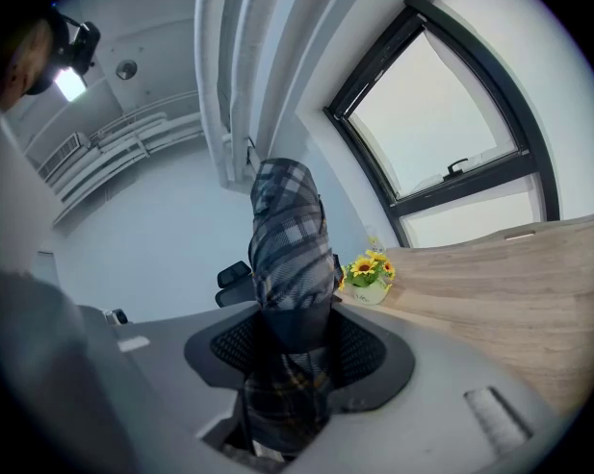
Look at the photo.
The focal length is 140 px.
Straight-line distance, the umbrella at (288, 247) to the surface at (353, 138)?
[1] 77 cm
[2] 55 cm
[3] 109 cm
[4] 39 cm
[3]

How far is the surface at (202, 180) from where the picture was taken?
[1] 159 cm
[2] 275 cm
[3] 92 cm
[1]

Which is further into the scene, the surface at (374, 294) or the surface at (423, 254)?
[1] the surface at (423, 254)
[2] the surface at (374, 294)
[1]

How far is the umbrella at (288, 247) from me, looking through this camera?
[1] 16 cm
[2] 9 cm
[2]

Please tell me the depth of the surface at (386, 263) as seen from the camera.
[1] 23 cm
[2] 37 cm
[2]

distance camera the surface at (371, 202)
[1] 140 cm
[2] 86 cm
[2]

